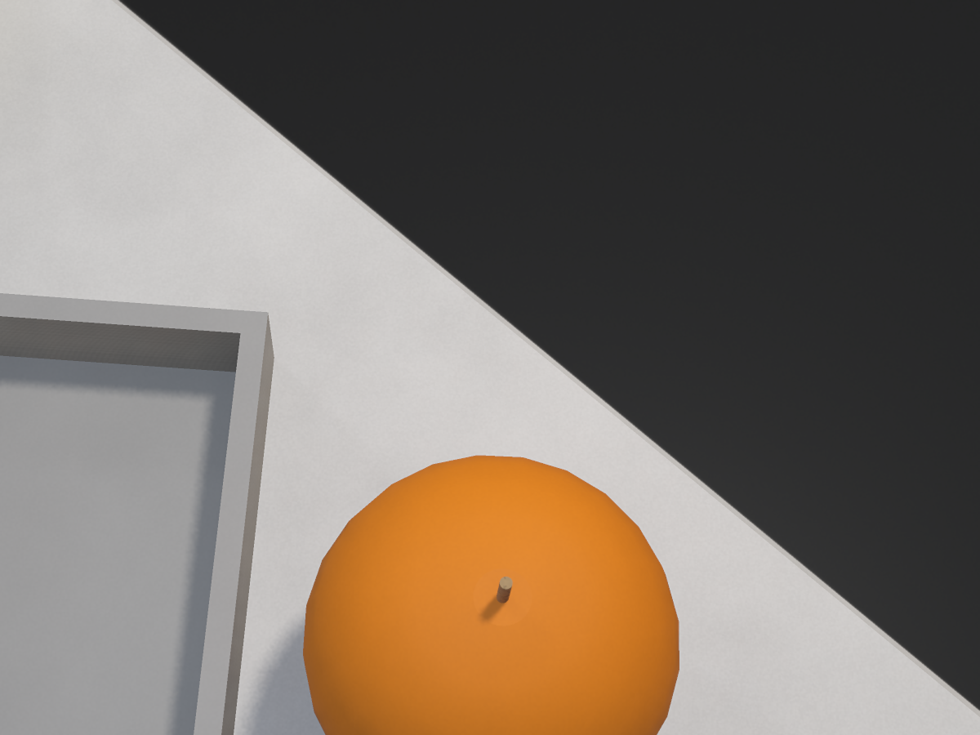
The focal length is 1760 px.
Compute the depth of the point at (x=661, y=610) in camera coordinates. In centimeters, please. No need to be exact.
36 centimetres, roughly.
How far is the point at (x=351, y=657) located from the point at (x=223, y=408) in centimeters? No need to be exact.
It's about 10 centimetres.
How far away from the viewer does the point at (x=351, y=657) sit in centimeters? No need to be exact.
The camera is 35 centimetres from the point at (x=351, y=657).
